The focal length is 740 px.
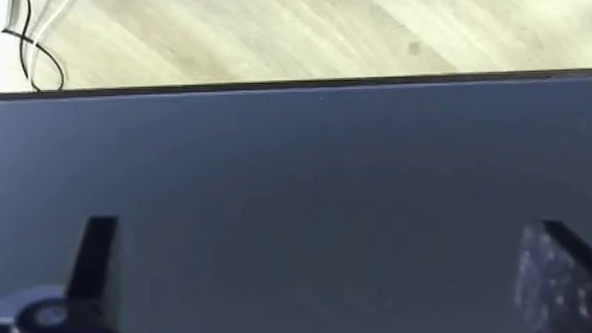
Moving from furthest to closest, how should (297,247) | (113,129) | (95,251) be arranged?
(297,247) → (113,129) → (95,251)

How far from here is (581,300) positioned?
14.4cm

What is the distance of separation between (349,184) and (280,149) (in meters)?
0.050

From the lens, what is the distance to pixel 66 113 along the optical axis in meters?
0.451

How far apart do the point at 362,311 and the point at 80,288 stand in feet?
1.332

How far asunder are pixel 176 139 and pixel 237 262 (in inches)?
3.73

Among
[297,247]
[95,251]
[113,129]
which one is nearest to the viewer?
[95,251]

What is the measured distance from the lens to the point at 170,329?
0.510 metres

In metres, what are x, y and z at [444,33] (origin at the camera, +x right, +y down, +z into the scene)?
(0.252, -0.230, 1.339)

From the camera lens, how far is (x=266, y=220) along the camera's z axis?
48.6 centimetres

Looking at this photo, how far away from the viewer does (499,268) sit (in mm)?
509

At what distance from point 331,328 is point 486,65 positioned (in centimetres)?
94.4

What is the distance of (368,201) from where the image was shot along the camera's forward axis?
0.486 metres

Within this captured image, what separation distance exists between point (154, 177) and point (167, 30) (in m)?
0.884

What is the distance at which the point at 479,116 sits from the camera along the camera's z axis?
0.472m

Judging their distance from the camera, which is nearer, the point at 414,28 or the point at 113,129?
the point at 113,129

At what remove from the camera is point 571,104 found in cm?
47.3

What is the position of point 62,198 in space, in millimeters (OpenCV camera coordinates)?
(-153, 21, 471)

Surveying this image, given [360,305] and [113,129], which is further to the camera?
[360,305]

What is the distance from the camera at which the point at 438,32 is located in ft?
4.387

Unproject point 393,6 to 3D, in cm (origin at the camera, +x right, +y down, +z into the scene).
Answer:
(16.3, -27.6, 131.7)

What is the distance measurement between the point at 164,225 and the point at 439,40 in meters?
0.957

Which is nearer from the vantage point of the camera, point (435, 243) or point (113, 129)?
point (113, 129)
